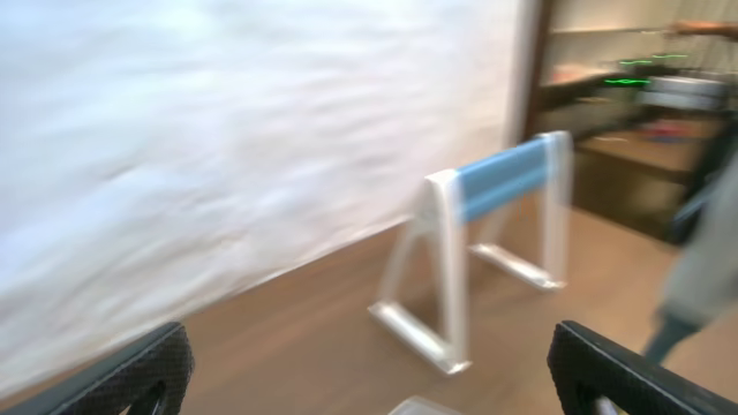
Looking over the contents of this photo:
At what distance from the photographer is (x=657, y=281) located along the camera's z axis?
0.717 m

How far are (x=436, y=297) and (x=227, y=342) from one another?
1.151 ft

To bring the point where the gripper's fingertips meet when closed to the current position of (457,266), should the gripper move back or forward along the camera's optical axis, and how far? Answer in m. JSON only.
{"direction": "forward", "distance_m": 0.371}

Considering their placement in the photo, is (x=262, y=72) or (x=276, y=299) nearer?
(x=262, y=72)

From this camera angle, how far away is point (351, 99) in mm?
671

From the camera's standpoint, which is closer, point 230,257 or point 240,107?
point 240,107

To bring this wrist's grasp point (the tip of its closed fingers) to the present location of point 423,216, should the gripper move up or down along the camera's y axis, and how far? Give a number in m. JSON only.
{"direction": "up", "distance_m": 0.027}

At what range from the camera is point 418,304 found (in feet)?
2.114

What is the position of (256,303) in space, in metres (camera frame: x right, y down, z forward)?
(-0.176, 0.159, 0.629)

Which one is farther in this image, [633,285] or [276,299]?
[633,285]

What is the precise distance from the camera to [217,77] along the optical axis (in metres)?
0.506

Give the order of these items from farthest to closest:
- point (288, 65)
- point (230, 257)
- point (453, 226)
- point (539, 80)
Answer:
point (539, 80) > point (230, 257) > point (288, 65) > point (453, 226)

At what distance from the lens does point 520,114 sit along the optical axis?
3.618 ft

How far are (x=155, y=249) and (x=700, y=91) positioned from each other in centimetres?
165.7

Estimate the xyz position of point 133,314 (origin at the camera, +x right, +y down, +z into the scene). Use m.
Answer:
(-0.333, 0.153, 0.542)

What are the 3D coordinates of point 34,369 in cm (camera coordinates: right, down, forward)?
(-42.5, 20.8, 48.2)

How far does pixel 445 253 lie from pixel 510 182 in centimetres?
16.7

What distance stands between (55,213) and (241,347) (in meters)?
0.293

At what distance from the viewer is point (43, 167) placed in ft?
1.365

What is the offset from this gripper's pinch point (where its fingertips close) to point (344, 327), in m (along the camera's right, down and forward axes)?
(-0.027, 0.152, 0.494)

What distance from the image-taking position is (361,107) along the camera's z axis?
69.4 centimetres

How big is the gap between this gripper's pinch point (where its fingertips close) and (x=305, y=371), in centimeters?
46.8

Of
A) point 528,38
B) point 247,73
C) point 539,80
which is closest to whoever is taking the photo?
point 247,73

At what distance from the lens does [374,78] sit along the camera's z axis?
27.12 inches

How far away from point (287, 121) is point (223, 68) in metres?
0.128

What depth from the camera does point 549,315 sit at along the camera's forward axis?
2.077 feet

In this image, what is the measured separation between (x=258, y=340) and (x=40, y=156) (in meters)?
0.359
